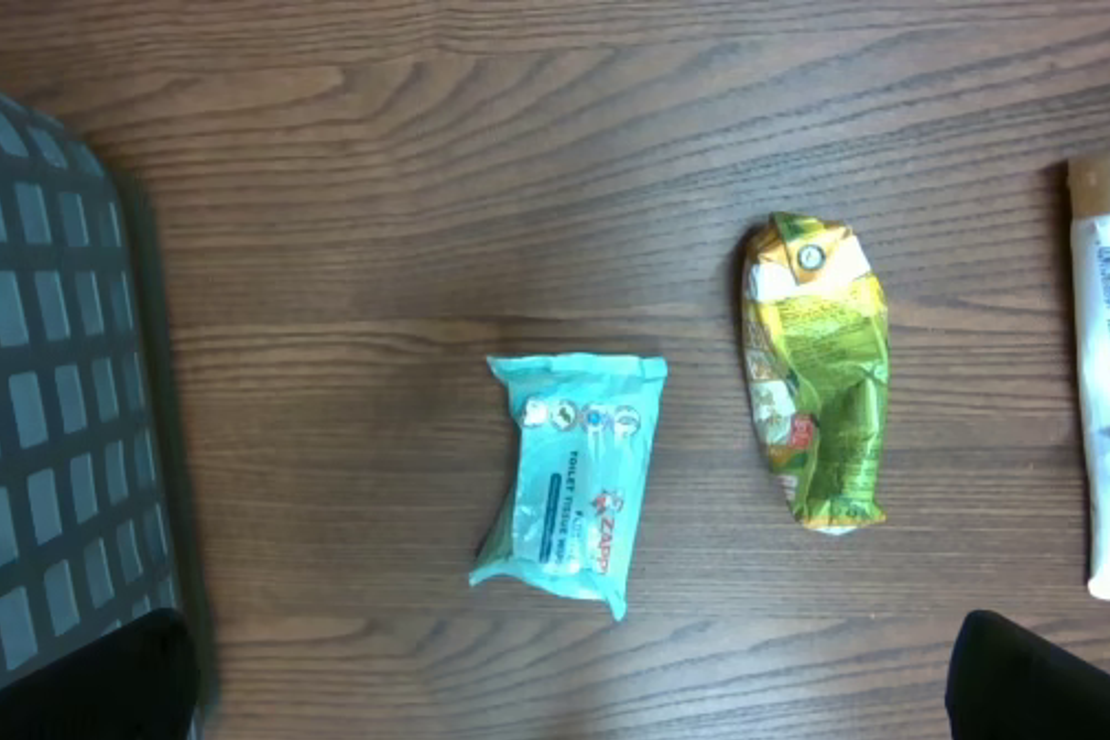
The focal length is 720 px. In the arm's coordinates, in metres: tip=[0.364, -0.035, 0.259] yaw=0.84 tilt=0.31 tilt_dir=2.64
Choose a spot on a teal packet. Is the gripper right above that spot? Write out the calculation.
Teal packet: pixel (584, 397)
Going straight down, the gripper lands at: (594, 390)
Error right in the picture: about -0.004 m
Error up in the picture: about -0.004 m
Picture right, in the arm's axes = (cos(yaw), sin(yaw)) = (cos(0.84), sin(0.84)) = (0.667, 0.745)
Picture up, in the arm's axes = (-sin(yaw), cos(yaw)) = (-0.745, 0.667)
Move = error right * picture right + error up * picture up = -0.004 * (0.667, 0.745) + (-0.004) * (-0.745, 0.667) = (0.000, -0.006) m
Goal = tip + move = (0.364, -0.035) + (0.000, -0.006) = (0.364, -0.041) m
Length of the move = sqrt(0.000^2 + (-0.006)^2) = 0.006 m
Lined up (within 0.02 m)? 0.006 < 0.02, so yes
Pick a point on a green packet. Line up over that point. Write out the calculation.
Green packet: pixel (813, 298)
Going straight down, the gripper lands at: (594, 390)
Error right in the picture: about 0.090 m
Error up in the picture: about 0.044 m
Picture right, in the arm's axes = (cos(yaw), sin(yaw)) = (cos(0.84), sin(0.84)) = (0.667, 0.745)
Picture up, in the arm's axes = (-sin(yaw), cos(yaw)) = (-0.745, 0.667)
Move = error right * picture right + error up * picture up = 0.090 * (0.667, 0.745) + 0.044 * (-0.745, 0.667) = (0.027, 0.096) m
Goal = tip + move = (0.364, -0.035) + (0.027, 0.096) = (0.391, 0.061) m
Length of the move = sqrt(0.027^2 + 0.096^2) = 0.100 m
Lined up already (within 0.02 m)? 0.100 >= 0.02, so no
